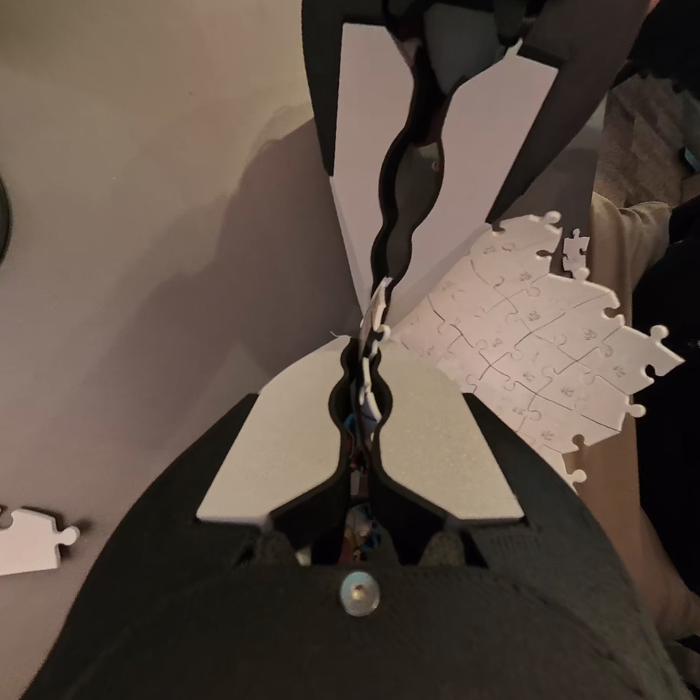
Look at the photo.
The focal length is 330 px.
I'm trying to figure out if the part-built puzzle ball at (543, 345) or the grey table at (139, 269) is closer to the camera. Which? The grey table, I think.
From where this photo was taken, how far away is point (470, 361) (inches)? 6.9 inches or so.
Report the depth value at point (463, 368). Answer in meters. I'd estimate 0.177 meters.
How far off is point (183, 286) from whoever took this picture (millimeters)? Maybe 145 millimeters.
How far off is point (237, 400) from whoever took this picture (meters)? 0.148 meters or so.
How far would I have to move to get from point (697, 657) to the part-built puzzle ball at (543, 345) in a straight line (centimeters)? I get 231.2 centimeters.
